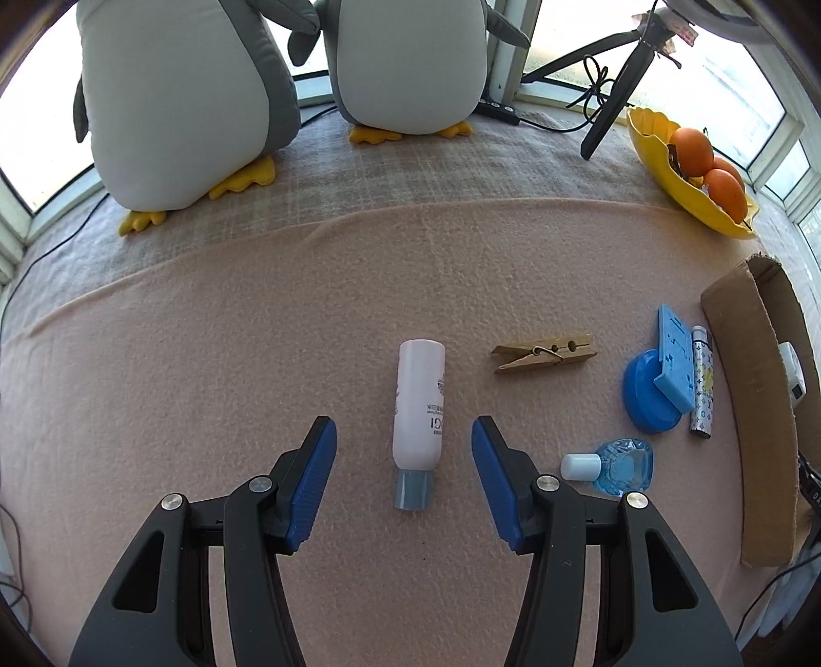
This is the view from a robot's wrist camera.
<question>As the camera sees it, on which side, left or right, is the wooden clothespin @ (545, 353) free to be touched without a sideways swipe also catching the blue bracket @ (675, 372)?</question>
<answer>left</answer>
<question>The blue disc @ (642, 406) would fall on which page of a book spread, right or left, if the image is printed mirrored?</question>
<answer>left</answer>
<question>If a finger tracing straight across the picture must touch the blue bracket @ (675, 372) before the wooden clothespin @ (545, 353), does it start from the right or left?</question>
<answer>right</answer>
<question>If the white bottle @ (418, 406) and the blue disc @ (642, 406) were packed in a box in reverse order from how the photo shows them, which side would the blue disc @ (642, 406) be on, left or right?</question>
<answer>left</answer>
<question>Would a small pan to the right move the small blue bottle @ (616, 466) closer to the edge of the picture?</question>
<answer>no</answer>
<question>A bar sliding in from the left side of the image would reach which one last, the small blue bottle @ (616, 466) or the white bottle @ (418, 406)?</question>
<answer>the small blue bottle</answer>
